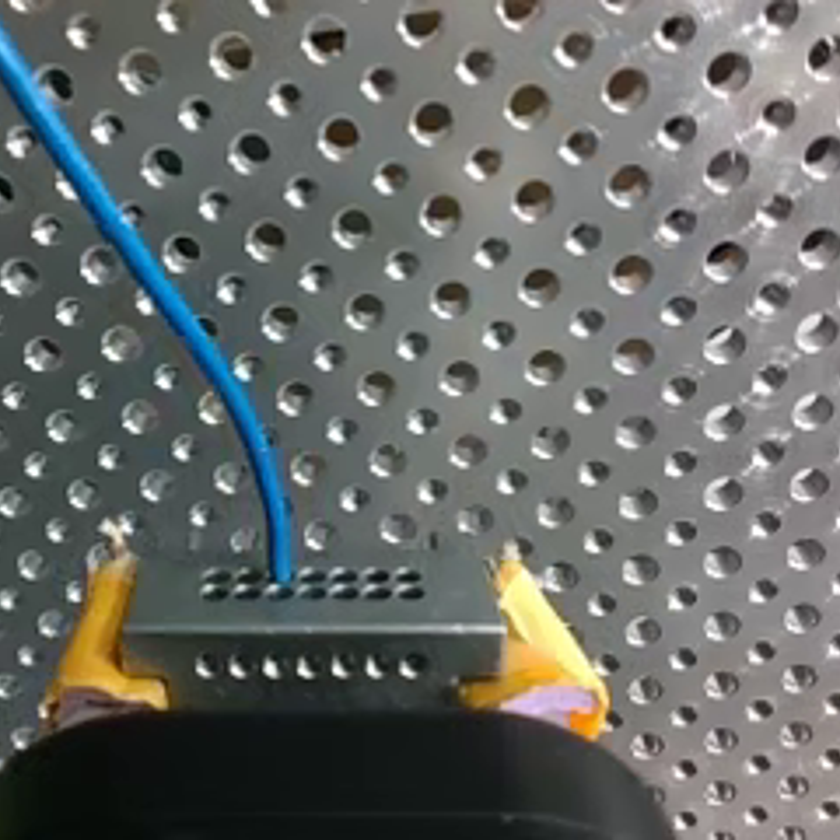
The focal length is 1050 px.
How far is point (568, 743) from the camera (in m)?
0.088
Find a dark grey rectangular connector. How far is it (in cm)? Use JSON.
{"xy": [365, 638], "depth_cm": 12.0}
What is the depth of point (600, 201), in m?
0.232
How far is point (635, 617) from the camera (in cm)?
28.2
